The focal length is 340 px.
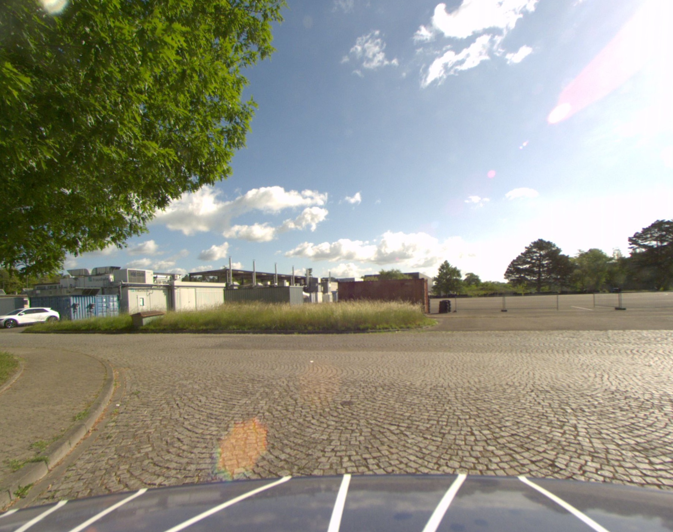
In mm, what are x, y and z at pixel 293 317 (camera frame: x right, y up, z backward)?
(-2256, -2797, -18037)

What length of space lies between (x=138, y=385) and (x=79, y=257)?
9.61 feet

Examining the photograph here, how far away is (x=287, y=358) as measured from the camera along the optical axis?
9.43m

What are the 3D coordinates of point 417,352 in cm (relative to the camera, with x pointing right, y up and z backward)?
(230, -245, -931)

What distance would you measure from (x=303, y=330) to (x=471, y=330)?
782 centimetres

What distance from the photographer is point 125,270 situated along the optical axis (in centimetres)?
3920

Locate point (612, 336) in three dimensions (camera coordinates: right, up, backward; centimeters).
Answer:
(958, -243, -1123)

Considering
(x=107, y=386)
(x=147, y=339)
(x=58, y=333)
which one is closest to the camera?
(x=107, y=386)

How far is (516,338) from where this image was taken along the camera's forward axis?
1131 cm

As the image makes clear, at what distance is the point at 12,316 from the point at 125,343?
2236 centimetres

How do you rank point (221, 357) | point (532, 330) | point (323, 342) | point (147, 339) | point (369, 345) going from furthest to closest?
point (147, 339)
point (532, 330)
point (323, 342)
point (369, 345)
point (221, 357)

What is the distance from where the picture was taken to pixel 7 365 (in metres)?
9.09

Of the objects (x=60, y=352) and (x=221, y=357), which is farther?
(x=60, y=352)

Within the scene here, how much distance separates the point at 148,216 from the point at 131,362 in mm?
5437

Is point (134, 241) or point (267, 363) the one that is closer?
point (134, 241)

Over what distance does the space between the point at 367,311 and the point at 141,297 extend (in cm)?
3331

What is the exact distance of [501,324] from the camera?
53.2 ft

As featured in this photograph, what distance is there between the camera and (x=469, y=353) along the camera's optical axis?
8.73 m

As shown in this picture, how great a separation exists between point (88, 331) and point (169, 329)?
6.58 meters

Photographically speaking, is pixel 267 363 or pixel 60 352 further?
pixel 60 352

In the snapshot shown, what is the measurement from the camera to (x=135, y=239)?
7497 mm

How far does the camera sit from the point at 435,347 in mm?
9954

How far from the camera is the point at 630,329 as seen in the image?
1255cm
